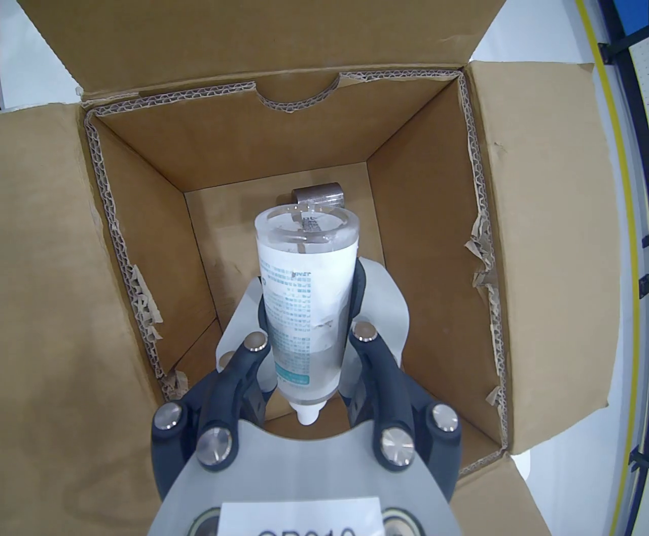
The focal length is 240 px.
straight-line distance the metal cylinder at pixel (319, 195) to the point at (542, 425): 28.6 centimeters.
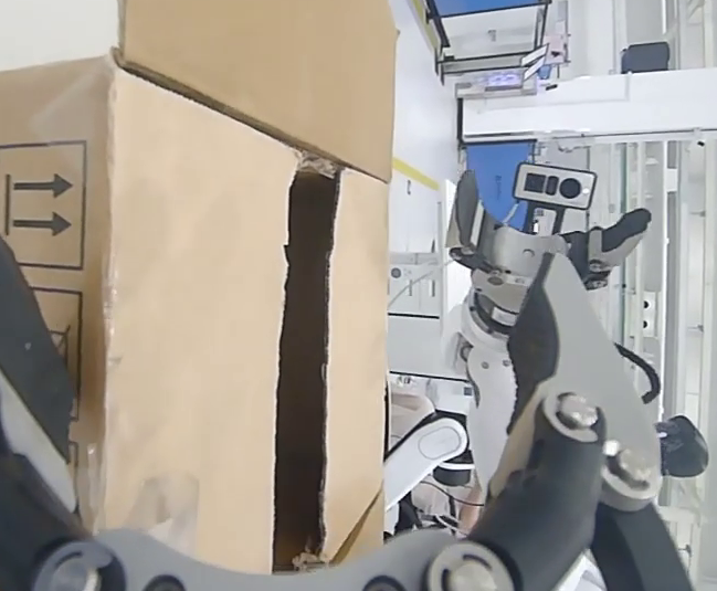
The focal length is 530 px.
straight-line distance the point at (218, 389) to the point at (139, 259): 5.7 centimeters.
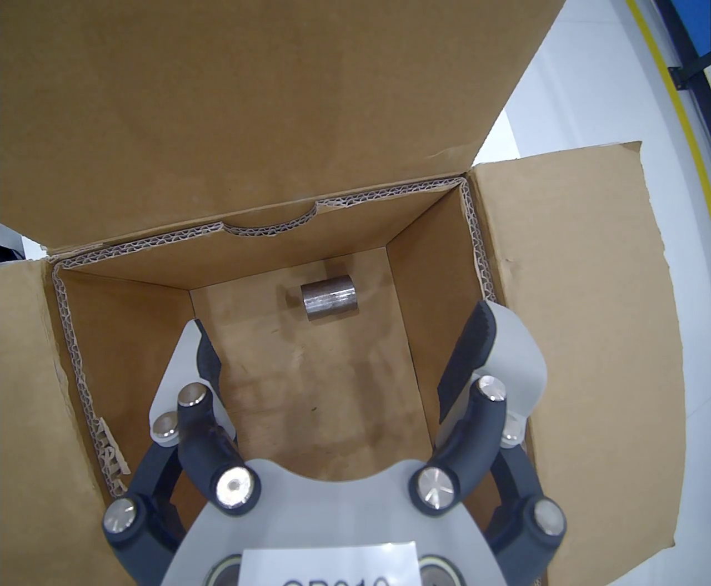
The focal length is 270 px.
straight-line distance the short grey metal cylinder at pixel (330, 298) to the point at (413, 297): 8.1 centimeters.
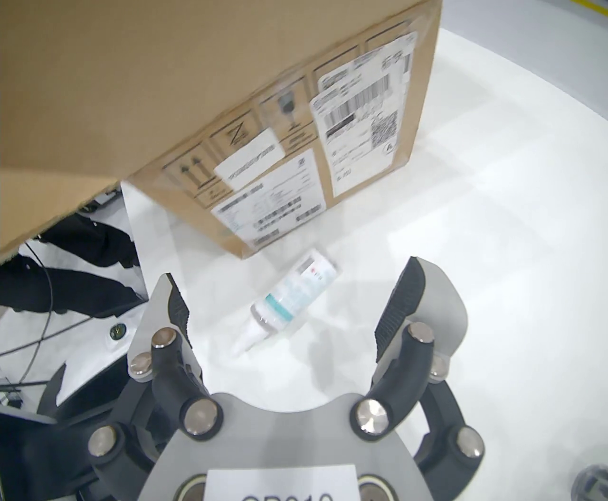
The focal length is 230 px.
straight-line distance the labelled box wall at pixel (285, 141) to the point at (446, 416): 17.7 centimeters.
